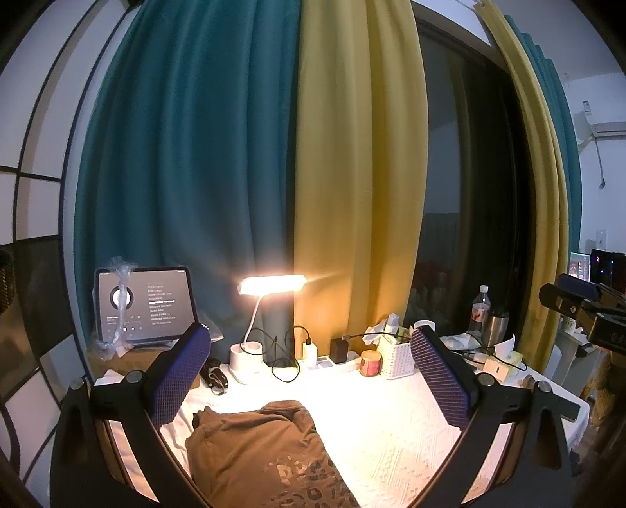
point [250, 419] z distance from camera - 38 cm
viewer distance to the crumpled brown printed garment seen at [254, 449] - 31 cm
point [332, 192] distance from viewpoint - 55 cm
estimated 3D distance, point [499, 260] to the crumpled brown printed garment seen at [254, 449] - 124 cm
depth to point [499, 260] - 92 cm
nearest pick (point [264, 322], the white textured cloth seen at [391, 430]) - The white textured cloth seen at [391, 430]
